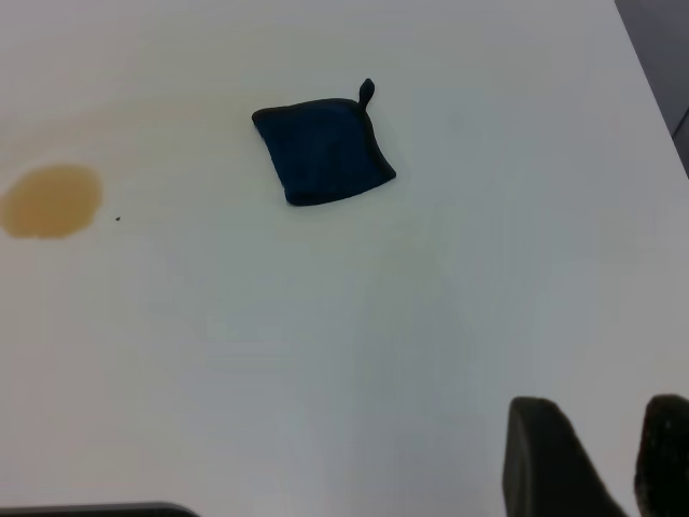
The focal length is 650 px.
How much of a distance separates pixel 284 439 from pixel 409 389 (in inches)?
3.94

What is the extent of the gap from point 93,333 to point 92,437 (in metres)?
0.085

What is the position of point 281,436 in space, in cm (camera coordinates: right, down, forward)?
(-4.1, 12.6, 47.7)

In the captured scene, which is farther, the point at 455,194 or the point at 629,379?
the point at 455,194

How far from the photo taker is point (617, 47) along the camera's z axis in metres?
0.696

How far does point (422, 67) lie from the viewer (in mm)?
682

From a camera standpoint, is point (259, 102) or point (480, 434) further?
point (259, 102)

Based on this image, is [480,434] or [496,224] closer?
[480,434]

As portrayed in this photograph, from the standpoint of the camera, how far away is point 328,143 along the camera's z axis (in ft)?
2.029

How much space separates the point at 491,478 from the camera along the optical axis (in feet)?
1.509

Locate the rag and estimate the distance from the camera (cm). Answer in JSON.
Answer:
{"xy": [323, 151], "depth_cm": 61.4}

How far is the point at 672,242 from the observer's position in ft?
1.850

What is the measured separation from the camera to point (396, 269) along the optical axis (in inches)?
21.70

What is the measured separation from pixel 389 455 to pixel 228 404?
0.407 feet

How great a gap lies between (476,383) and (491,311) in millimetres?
64

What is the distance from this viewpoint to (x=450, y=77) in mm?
674

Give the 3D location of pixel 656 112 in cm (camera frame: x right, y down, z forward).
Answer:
(31.1, -14.8, 64.7)

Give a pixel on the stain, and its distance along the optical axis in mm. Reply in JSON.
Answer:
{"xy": [51, 200], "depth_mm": 592}

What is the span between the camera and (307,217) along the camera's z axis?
0.581m
